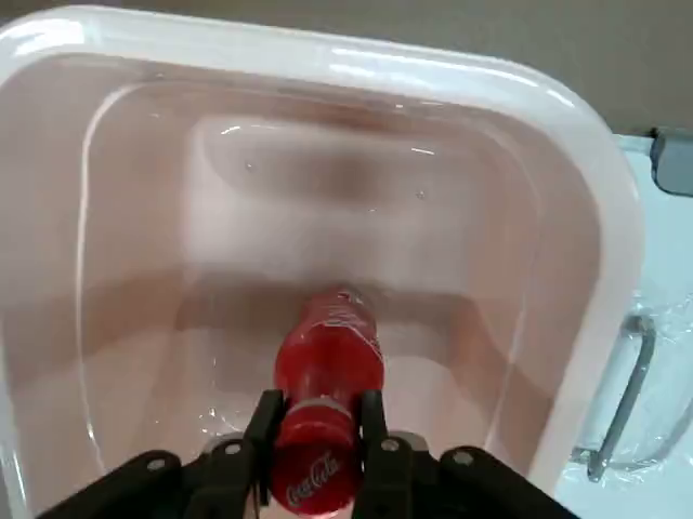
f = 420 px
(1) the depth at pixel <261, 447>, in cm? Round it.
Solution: 12 cm
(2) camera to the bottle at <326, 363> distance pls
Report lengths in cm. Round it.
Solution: 17 cm
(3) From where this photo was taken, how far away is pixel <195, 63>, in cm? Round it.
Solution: 12 cm
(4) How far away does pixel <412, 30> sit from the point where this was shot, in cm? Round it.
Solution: 24 cm
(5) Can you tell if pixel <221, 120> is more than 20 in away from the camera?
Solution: no
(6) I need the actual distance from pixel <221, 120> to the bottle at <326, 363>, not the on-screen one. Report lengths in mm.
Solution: 175 mm
